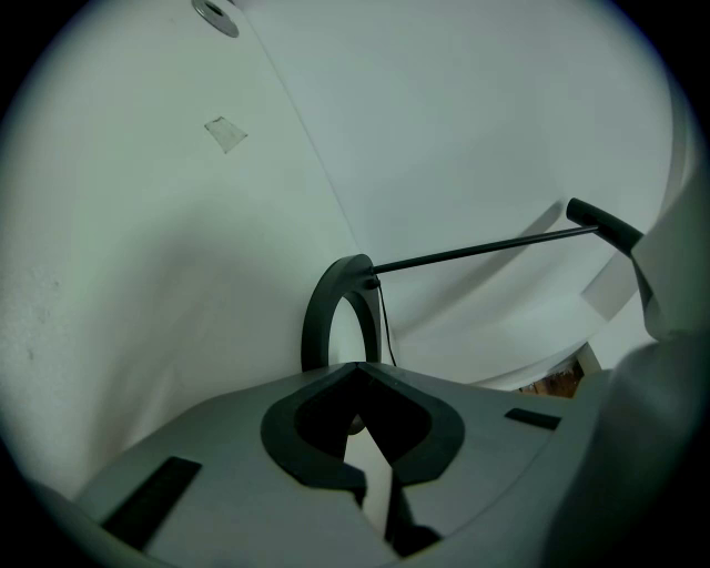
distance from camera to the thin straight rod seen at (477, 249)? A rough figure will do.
17 cm.
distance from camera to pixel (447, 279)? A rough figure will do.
31 cm.
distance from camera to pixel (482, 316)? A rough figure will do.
36 cm.
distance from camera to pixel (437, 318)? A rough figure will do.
38 cm.
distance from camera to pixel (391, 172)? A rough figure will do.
21 cm.
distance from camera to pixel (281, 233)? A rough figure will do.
11 cm.
